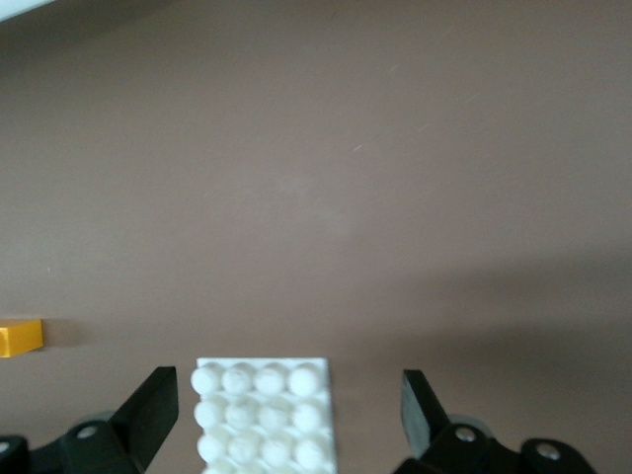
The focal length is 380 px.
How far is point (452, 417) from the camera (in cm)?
29.7
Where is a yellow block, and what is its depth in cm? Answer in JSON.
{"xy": [21, 335], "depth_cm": 40.4}
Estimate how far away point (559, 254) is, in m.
0.281
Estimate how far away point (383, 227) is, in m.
0.316
